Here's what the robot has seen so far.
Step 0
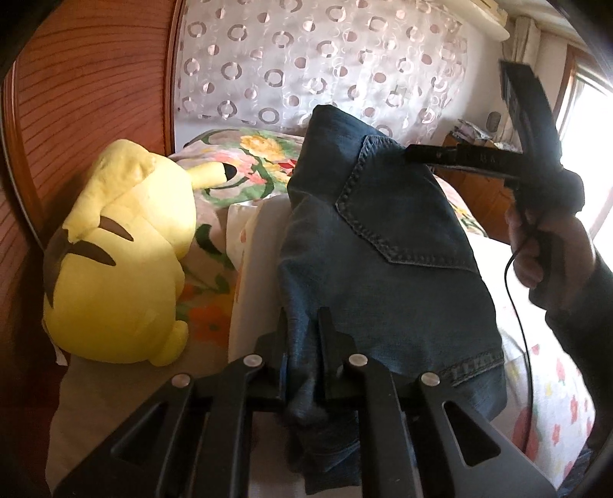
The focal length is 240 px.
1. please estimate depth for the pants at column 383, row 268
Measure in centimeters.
14.6 cm.
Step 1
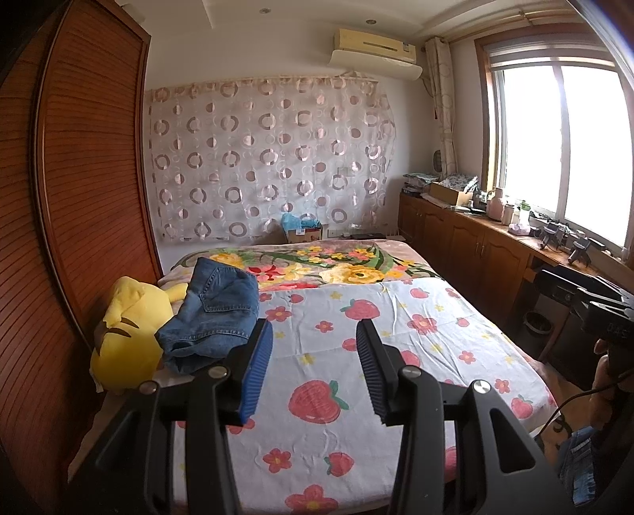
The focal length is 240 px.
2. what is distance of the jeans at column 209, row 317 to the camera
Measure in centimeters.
40.2 cm.
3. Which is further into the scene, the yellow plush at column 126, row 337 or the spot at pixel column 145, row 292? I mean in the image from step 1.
The spot at pixel column 145, row 292.
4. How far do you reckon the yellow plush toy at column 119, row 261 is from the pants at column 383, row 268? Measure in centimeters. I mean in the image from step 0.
28.3 cm.
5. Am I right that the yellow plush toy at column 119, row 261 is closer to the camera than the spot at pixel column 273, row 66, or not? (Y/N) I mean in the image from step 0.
Y.
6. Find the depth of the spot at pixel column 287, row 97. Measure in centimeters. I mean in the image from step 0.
146.9 cm.
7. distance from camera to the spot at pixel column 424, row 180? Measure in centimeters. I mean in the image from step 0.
18.3 cm.
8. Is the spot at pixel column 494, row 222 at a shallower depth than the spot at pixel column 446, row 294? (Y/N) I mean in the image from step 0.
N.
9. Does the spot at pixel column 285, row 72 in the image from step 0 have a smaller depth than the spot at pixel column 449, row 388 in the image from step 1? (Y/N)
N.
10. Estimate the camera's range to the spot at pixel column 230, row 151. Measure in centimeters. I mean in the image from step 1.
181.4 cm.
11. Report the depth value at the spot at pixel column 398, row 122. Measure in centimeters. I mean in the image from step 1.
198.4 cm.
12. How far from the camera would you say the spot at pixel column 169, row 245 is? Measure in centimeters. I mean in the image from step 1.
200.9 cm.
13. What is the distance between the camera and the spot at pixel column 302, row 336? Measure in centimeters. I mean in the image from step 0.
10.2 cm.
